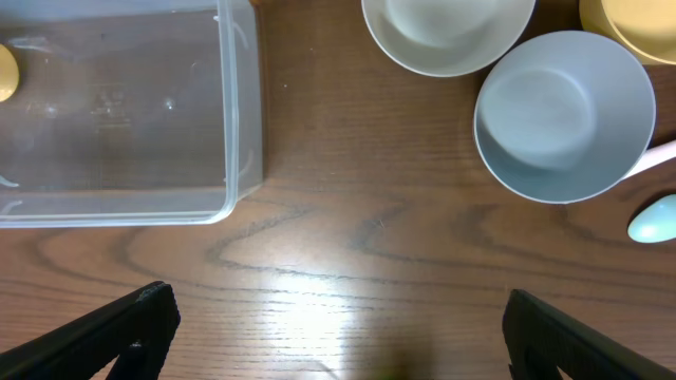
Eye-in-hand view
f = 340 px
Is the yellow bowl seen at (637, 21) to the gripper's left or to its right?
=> Right, as far as I can tell.
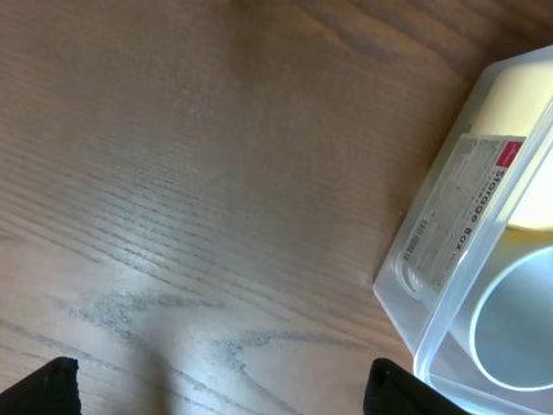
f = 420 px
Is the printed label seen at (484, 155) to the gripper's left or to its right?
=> Right, as far as I can tell.
